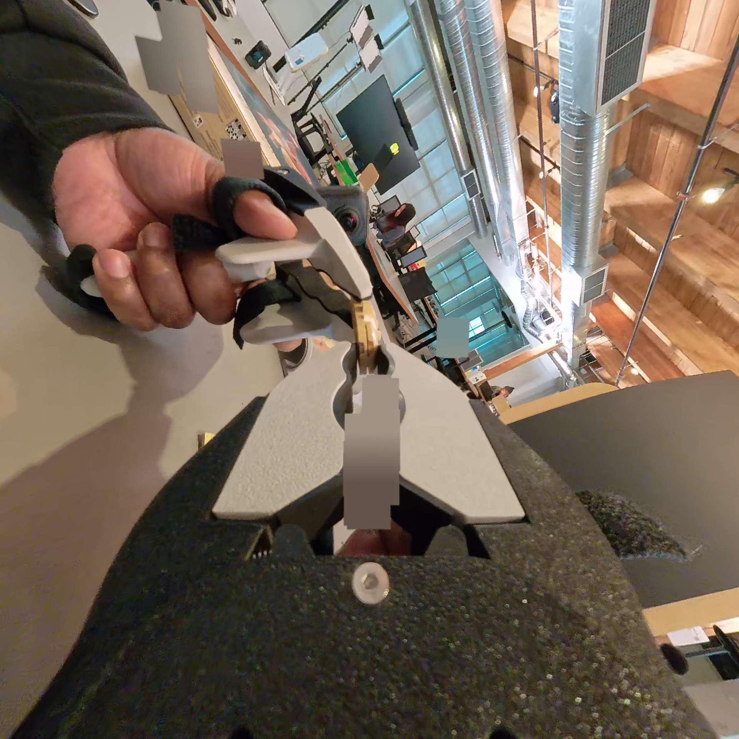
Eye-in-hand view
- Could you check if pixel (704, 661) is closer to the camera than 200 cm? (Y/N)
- N.
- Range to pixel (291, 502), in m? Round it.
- 0.07 m.
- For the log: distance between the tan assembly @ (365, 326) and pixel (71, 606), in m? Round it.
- 0.16 m.
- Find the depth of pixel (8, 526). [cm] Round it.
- 12 cm.
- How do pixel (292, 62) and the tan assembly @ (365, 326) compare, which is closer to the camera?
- The tan assembly @ (365, 326).
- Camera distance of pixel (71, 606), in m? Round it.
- 0.12 m.
